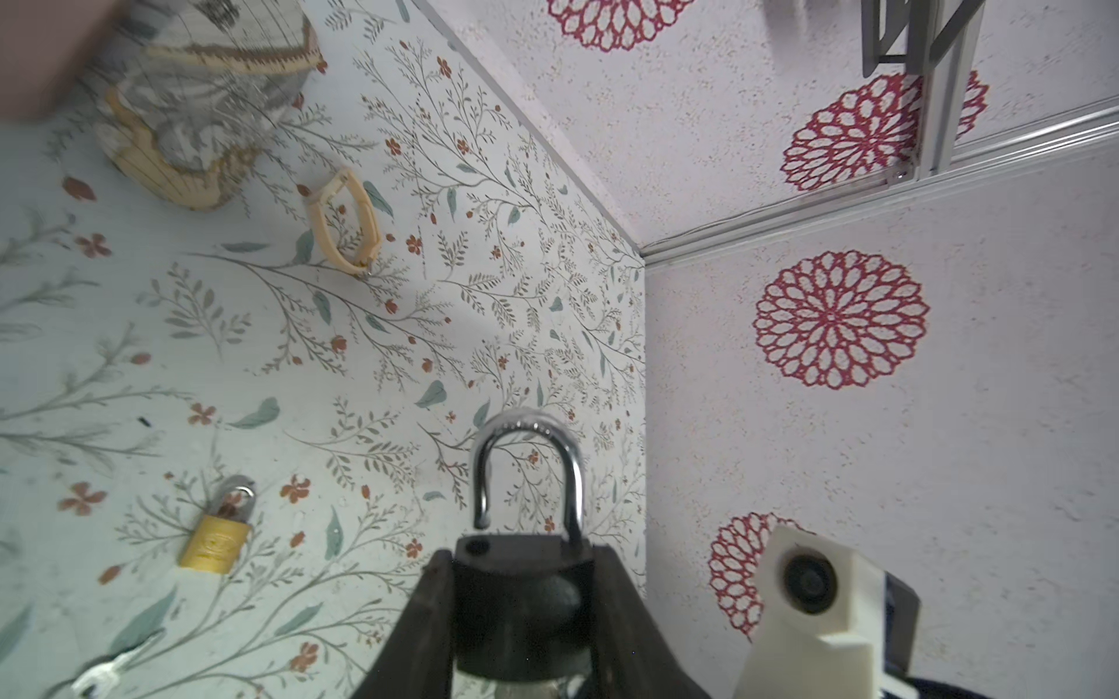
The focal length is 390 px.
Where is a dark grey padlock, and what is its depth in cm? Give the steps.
Location: (522, 576)
Edge pixels: (456, 545), (591, 545)
Apparent span = 591 - 456 = 135 px
True span ~ 3.1 cm
Depth = focal length * true span / apparent span = 390 * 3.1 / 135 = 9.0 cm
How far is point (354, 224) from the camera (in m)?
0.31
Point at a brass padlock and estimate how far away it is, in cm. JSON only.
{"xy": [223, 530], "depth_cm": 21.4}
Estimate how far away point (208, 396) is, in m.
0.22
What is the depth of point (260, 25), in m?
0.24
